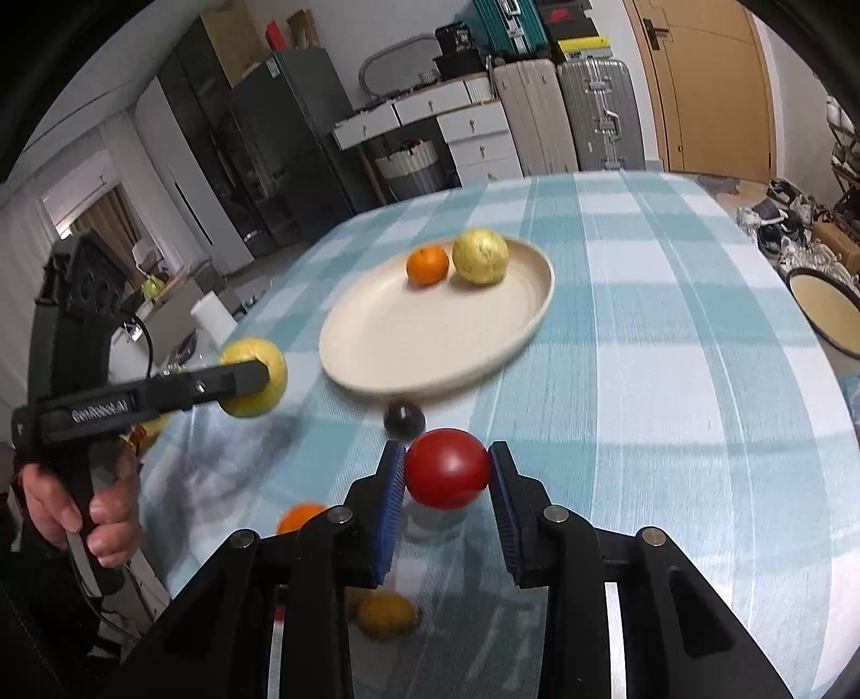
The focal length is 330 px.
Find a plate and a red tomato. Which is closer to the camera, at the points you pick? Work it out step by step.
Plate: at (392, 338), depth ~ 26.8 cm
Red tomato: at (446, 464), depth ~ 10.6 cm
Compare the depths: 10.6 < 26.8
Closer: red tomato
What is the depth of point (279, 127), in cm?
141.8
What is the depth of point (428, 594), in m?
0.129
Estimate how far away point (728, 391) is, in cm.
14.0
